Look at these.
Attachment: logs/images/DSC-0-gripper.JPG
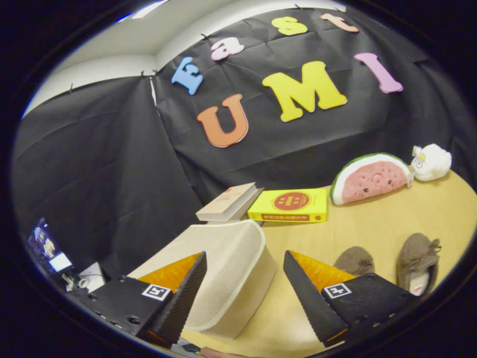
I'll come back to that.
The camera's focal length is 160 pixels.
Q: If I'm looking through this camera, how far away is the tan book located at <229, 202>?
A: 60.7 cm.
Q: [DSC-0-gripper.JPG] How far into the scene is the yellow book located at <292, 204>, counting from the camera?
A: 50.1 cm.
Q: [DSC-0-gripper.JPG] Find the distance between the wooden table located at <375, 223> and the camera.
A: 28.6 cm.
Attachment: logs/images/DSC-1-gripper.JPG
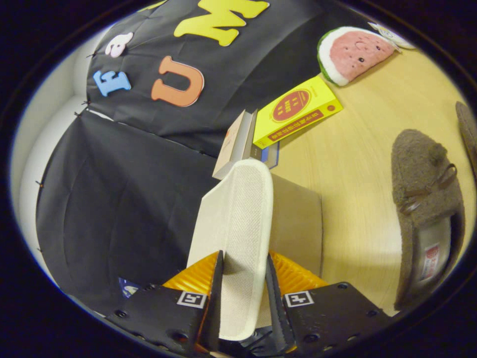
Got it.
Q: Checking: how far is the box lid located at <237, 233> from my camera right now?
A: 13.6 cm.
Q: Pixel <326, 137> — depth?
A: 30.7 cm.
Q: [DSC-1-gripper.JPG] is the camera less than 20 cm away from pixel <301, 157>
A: No.
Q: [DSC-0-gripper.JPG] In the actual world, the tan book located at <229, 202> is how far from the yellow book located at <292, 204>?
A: 23.6 cm.
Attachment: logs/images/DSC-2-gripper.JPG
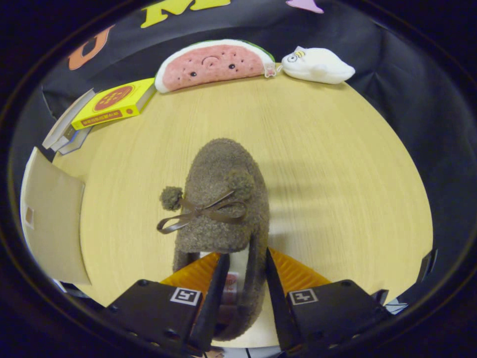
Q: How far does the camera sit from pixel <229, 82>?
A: 33.5 cm.
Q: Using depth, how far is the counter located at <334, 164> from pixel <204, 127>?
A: 21.4 cm.
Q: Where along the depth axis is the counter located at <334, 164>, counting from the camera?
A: 19.7 cm.
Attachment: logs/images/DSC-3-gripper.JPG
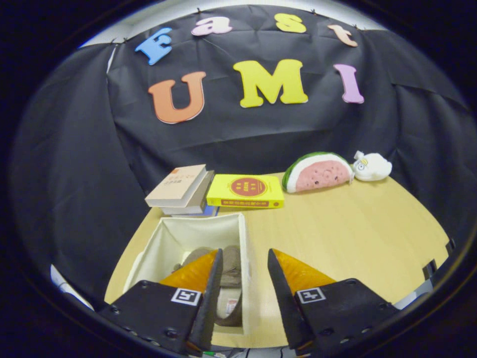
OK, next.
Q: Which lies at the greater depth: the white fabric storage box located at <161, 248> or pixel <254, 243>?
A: Pixel <254, 243>.
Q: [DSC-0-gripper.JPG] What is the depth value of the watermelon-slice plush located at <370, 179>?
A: 37.7 cm.
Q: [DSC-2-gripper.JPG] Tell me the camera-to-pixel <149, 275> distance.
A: 14.3 cm.
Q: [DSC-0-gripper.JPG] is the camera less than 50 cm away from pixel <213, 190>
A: No.
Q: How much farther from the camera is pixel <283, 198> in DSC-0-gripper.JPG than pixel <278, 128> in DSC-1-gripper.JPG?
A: 17.0 cm.
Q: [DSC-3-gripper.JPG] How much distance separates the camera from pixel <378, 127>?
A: 68.2 cm.
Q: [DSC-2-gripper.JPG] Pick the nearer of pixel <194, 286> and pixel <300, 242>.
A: Pixel <194, 286>.
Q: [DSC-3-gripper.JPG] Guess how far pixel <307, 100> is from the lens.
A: 69.1 cm.
